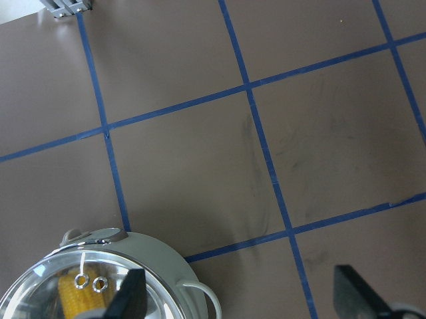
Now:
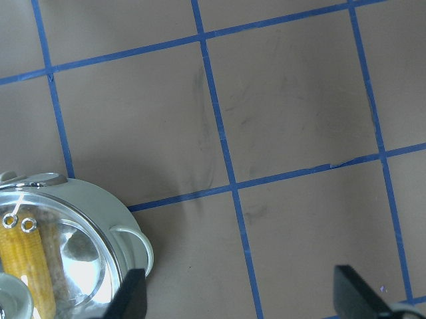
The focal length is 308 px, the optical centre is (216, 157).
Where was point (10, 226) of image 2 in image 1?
[81, 286]
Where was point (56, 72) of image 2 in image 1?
[111, 129]
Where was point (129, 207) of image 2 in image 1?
[186, 258]
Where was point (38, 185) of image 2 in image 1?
[104, 241]
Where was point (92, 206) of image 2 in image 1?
[155, 260]
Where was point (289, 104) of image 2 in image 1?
[339, 144]
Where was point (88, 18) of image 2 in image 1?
[140, 78]
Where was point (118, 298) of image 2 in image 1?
on the gripper
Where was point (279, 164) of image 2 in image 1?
[335, 206]
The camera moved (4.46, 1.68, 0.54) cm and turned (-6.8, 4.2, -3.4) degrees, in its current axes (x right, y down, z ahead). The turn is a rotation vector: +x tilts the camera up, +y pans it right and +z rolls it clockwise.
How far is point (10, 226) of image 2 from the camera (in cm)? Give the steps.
Match in image 1: (81, 286)
Lens distortion: small
With the camera's turn undone = (81, 286) rotated by (6.8, -4.2, 3.4) degrees = (53, 240)
Parallax in x = 53 - 10 = 43 px
Pixels from centre = 53 - 216 = -163 px
Depth = (focal length * move right - pixels from centre * move ahead) / parallax = (308 * 4.46 - (-163) * 0.54) / 43 = (1373.68 - (-88.02)) / 43 = 1461.7 / 43 = 34.0 cm
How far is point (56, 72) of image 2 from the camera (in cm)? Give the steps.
Match in image 1: (111, 129)
Lens distortion: small
With the camera's turn undone = (111, 129) rotated by (6.8, -4.2, 3.4) degrees = (86, 83)
Parallax in x = 86 - 56 = 30 px
Pixels from centre = 86 - 216 = -130 px
Depth = (focal length * move right - pixels from centre * move ahead) / parallax = (308 * 4.46 - (-130) * 0.54) / 30 = (1373.68 - (-70.2)) / 30 = 1443.88 / 30 = 48.1 cm
